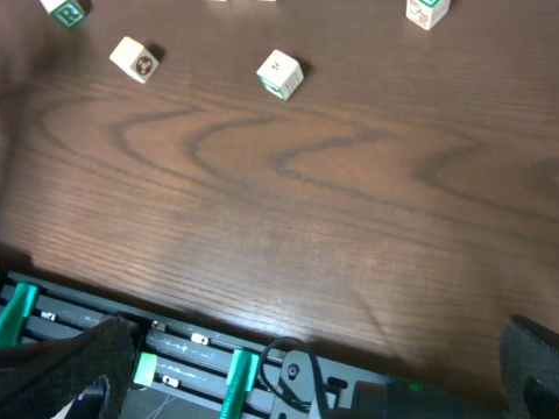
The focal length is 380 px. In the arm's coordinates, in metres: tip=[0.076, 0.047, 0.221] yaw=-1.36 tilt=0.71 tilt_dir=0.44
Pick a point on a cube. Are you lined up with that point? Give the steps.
Cube: at (278, 73)
Where the gripper would land if lowered straight down: (364, 320)
Error right in the image: about -0.073 m
Error up in the image: about 0.224 m
Image right, in the arm's axes = (cos(yaw), sin(yaw)) = (cos(-1.36), sin(-1.36)) = (0.209, -0.978)
Image up, in the arm's axes = (-sin(yaw), cos(yaw)) = (0.978, 0.209)
Move = error right * image right + error up * image up = -0.073 * (0.209, -0.978) + 0.224 * (0.978, 0.209) = (0.204, 0.118) m
Target = tip + move = (0.076, 0.047) + (0.204, 0.118) = (0.280, 0.165) m
Length of the move = sqrt(0.204^2 + 0.118^2) = 0.236 m
Lined up (within 0.02 m)? 0.236 >= 0.02, so no
